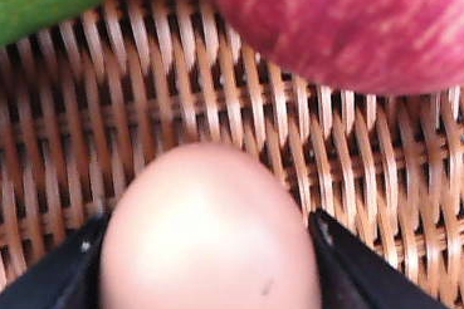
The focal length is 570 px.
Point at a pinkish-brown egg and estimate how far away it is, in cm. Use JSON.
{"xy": [211, 299], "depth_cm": 9.3}
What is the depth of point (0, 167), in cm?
13.3
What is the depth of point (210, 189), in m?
0.10
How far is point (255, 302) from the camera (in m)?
0.09
